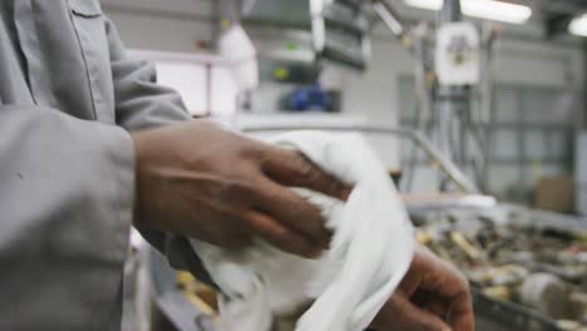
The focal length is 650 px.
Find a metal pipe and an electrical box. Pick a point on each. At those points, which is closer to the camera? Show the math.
Metal pipe: at (384, 131), depth ≈ 210.3 cm
Electrical box: at (458, 54), depth ≈ 285.9 cm
Depths: 210.3 < 285.9
Closer: metal pipe
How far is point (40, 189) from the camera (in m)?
0.603
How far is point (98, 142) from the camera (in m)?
0.635
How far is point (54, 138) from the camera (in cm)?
62.1
